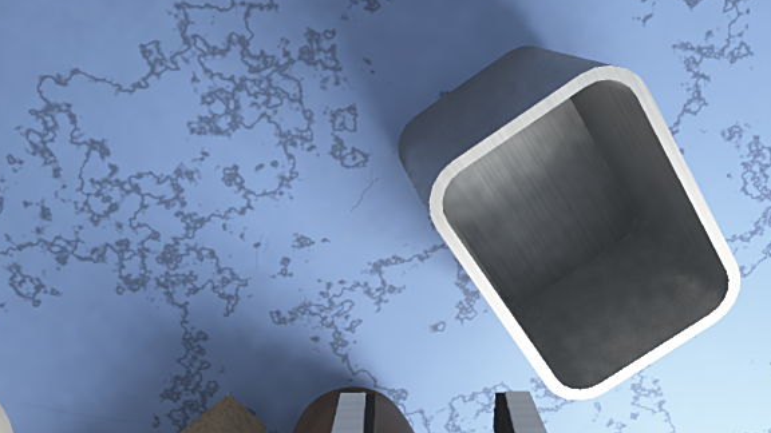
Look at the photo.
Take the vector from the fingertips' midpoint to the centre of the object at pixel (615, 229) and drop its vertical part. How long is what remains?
57 mm
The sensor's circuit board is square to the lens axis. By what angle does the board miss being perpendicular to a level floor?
69 degrees
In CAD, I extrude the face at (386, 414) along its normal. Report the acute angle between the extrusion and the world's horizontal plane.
9 degrees
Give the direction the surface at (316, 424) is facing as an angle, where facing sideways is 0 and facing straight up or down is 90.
8 degrees
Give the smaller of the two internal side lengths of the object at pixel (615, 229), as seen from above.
59 mm
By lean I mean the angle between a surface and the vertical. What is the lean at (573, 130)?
90 degrees
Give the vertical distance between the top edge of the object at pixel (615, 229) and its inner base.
58 mm
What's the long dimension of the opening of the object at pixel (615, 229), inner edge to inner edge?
82 mm
